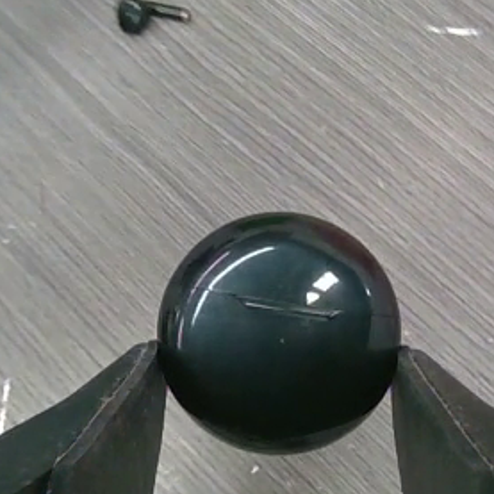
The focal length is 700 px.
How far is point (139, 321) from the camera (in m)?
0.28
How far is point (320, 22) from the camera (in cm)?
32.3
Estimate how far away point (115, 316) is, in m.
0.28
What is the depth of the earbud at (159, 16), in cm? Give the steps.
Actual size: about 3.2 cm
Opposite edges: (118, 16), (189, 16)
Size in the image = 189 - 118 = 71 px
Distance from the camera = focal length * actual size / size in the image = 700 * 3.2 / 71 = 31.5 cm
